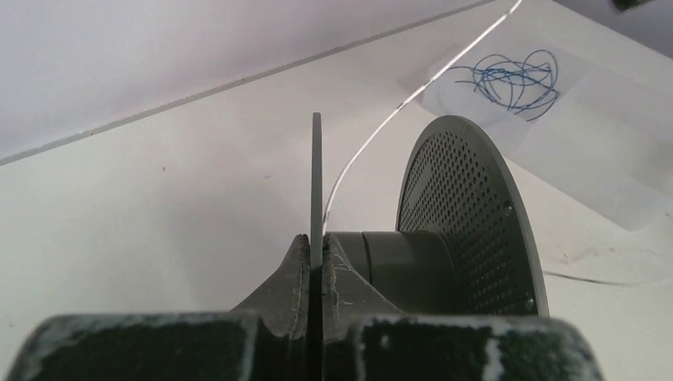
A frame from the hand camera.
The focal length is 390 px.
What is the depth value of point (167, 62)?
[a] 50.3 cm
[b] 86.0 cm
[a] 50.3 cm

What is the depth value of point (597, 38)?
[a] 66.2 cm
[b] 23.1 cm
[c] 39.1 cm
[a] 66.2 cm

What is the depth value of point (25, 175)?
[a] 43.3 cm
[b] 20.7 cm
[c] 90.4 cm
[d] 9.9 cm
[a] 43.3 cm

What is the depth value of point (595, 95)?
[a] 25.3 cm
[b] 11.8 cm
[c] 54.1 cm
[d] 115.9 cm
[c] 54.1 cm

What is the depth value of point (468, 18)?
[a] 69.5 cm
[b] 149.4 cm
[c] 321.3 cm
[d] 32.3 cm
[a] 69.5 cm

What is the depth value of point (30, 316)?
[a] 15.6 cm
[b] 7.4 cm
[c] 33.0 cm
[c] 33.0 cm

